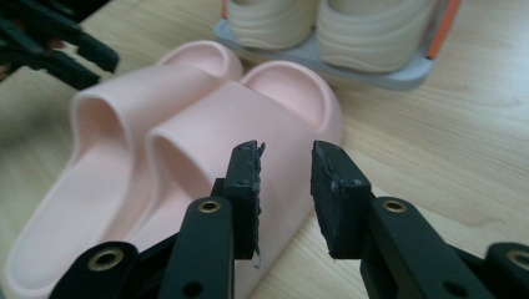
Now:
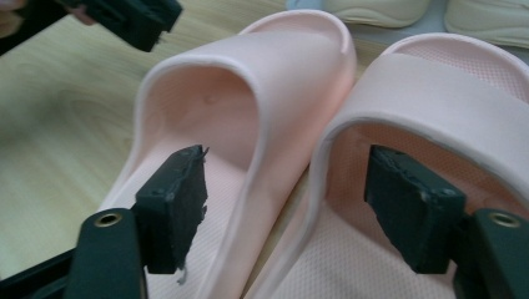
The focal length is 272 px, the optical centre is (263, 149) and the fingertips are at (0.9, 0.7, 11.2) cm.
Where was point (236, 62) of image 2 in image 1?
[108, 98]
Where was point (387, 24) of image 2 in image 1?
[269, 47]
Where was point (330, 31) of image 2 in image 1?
[221, 57]
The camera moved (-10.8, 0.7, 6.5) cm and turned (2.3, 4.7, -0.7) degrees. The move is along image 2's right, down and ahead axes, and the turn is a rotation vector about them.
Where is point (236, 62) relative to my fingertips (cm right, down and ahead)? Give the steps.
In image 1: (108, 98)
Lens distortion: small
With the camera's turn undone = (108, 98) rotated by (-2.3, -4.7, 0.7) degrees = (79, 105)
Disparity in x = 79 - 236 = -157 px
Pixels from centre = 79 - 263 = -184 px
Depth = (focal length · move right - pixels from centre · move ahead) / disparity = (272 · (-10.8) - (-184) · 6.5) / (-157) = (-2937.6 - (-1196)) / (-157) = -1741.6 / (-157) = 11.1 cm
Right of the camera = (x - centre x) · depth / focal length = (236 - 263) · 11.1 / 272 = -1.1 cm
Down from the camera = (y - centre y) · depth / focal length = (62 - 149) · 11.1 / 272 = -3.6 cm
Offset = (right, down, depth) - fingertips = (-1.1, -3.6, 11.1) - (0.9, 0.7, 11.2) = (-2.0, -4.3, -0.1) cm
Between the fingers? no
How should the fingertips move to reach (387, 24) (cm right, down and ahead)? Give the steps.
In image 1: (269, 47)
Lens distortion: small
With the camera's turn undone = (269, 47) rotated by (-2.3, -4.7, 0.7) degrees = (248, 59)
Disparity in x = 248 - 387 = -139 px
Pixels from centre = 248 - 263 = -15 px
Depth = (focal length · move right - pixels from centre · move ahead) / disparity = (272 · (-10.8) - (-15) · 6.5) / (-139) = (-2937.6 - (-97.5)) / (-139) = -2840.1 / (-139) = 20.4 cm
Right of the camera = (x - centre x) · depth / focal length = (387 - 263) · 20.4 / 272 = 9.3 cm
Down from the camera = (y - centre y) · depth / focal length = (24 - 149) · 20.4 / 272 = -9.4 cm
Offset = (right, down, depth) - fingertips = (9.3, -9.4, 20.4) - (0.9, 0.7, 11.2) = (8.4, -10.1, 9.2) cm
Between the fingers? no
